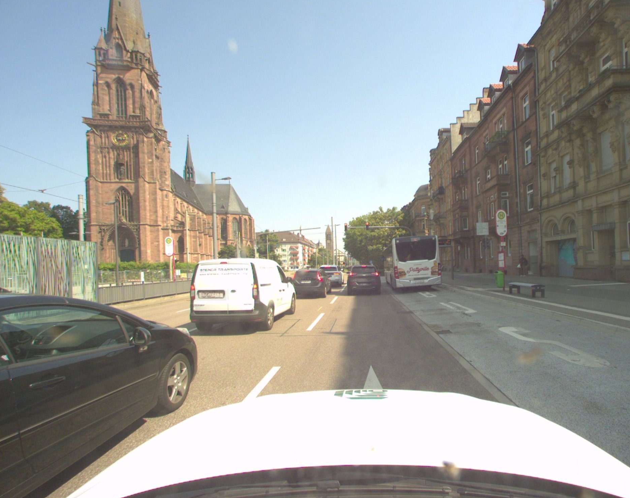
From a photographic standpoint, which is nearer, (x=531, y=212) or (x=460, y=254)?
(x=531, y=212)

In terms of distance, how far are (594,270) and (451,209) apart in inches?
1162

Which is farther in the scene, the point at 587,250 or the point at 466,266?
the point at 466,266

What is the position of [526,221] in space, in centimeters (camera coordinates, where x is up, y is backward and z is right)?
(220, -2429, 1690)

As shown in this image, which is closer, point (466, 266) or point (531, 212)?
point (531, 212)

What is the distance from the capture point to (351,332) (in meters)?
7.54

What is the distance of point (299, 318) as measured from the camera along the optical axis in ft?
33.3

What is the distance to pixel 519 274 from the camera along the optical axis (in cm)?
2491

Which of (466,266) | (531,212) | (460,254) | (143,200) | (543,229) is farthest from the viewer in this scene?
(143,200)

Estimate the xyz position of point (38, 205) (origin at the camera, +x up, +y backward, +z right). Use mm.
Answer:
(9252, -81683, -60245)

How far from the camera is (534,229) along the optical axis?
914 inches

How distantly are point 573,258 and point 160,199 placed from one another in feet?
268

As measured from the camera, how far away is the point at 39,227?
2321 inches

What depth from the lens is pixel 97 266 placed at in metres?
14.9

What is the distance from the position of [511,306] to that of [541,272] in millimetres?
16078

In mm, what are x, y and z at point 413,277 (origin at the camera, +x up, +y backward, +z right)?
(-1518, -16912, 5302)

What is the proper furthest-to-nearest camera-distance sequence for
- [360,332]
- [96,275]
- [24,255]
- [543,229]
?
[543,229], [96,275], [24,255], [360,332]

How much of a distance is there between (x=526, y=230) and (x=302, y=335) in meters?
24.3

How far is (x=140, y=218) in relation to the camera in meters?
72.7

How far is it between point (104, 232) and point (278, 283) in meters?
75.2

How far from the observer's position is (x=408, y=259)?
17024 mm

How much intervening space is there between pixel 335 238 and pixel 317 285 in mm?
50616

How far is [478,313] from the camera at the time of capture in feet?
29.3
